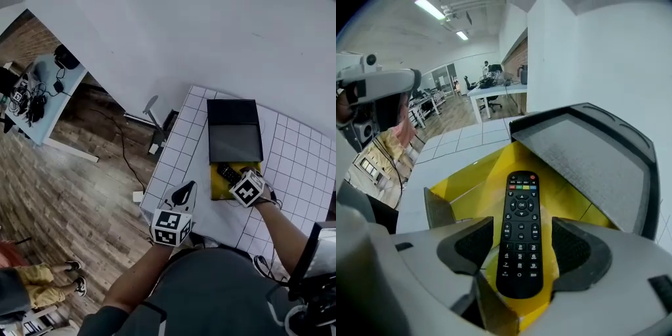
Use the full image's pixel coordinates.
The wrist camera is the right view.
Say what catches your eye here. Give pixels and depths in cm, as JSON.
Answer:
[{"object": "yellow open container", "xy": [463, 181], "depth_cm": 14.6}, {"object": "black remote control", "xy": [520, 229], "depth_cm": 9.6}]

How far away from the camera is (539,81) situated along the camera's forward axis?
0.539 metres

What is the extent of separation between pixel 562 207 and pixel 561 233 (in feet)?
0.213

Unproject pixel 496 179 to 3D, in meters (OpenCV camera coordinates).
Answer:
(-0.013, 0.019, 0.167)

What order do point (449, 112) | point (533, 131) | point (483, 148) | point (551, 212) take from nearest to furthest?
point (551, 212)
point (533, 131)
point (483, 148)
point (449, 112)

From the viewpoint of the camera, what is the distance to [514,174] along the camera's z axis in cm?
14.9

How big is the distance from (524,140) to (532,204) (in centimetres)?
8.5

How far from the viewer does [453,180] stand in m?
0.136

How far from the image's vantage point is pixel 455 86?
187.26 inches

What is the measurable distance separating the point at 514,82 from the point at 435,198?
1.503 metres

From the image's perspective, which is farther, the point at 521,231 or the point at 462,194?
the point at 462,194

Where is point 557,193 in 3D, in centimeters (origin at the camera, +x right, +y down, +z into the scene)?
(8.0, 4.0, 13.2)

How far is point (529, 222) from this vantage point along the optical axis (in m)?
0.098

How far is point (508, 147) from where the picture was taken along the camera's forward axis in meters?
0.150

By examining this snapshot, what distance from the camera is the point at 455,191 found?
0.485 feet

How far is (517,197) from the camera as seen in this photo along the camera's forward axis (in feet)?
0.382

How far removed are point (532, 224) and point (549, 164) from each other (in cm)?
6.8

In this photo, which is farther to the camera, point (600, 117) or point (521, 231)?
point (600, 117)
